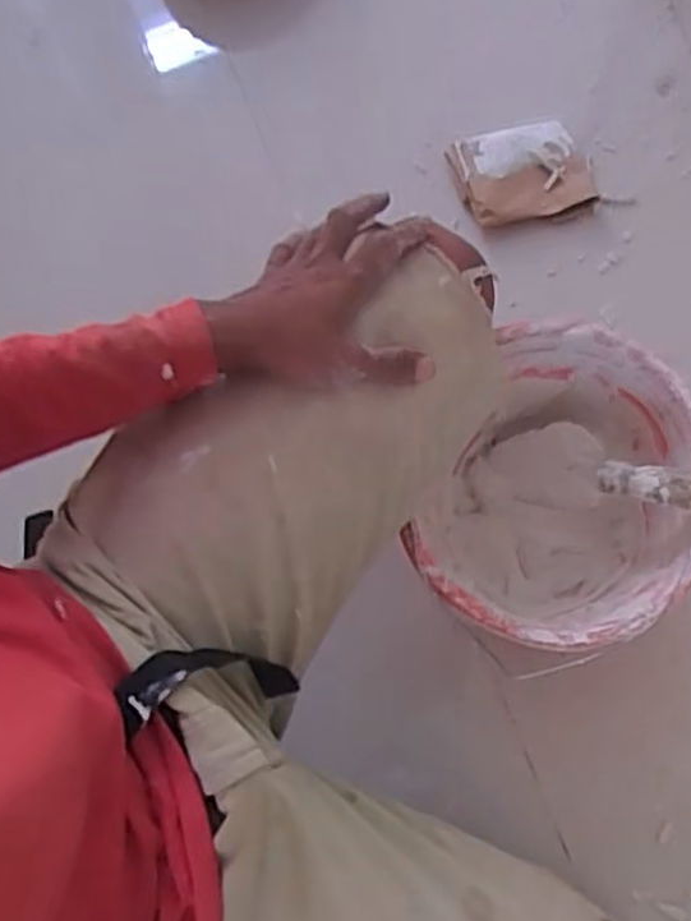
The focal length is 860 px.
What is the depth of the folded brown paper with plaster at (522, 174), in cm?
86.2
